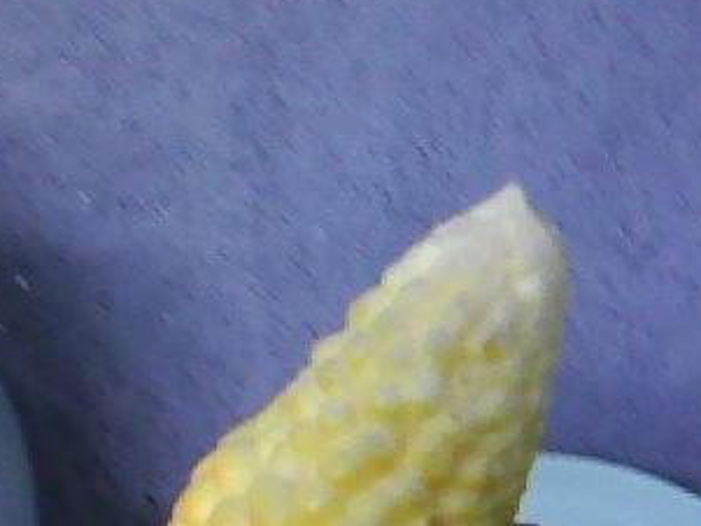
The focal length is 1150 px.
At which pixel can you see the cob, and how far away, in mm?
[366,475], 100 mm

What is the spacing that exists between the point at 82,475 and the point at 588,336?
0.180 m

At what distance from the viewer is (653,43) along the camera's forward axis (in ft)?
1.504

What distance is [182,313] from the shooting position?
0.407 m

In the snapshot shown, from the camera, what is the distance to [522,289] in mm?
107

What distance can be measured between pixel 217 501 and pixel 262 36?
1.206 ft

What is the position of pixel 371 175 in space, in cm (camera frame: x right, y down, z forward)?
(0.8, -3.2, 43.1)

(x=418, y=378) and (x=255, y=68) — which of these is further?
(x=255, y=68)

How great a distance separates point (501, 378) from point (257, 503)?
0.025 m

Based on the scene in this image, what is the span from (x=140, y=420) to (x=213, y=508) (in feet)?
0.960

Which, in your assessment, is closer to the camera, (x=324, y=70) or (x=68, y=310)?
(x=68, y=310)

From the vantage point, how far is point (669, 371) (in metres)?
0.403

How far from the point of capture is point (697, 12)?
1.526 ft

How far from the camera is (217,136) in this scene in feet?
1.433

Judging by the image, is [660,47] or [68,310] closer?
[68,310]

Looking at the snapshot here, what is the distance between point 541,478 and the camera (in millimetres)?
361

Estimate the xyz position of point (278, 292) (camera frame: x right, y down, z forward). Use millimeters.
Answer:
(-26, 10, 411)

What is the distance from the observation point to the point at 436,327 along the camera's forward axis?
4.08 inches
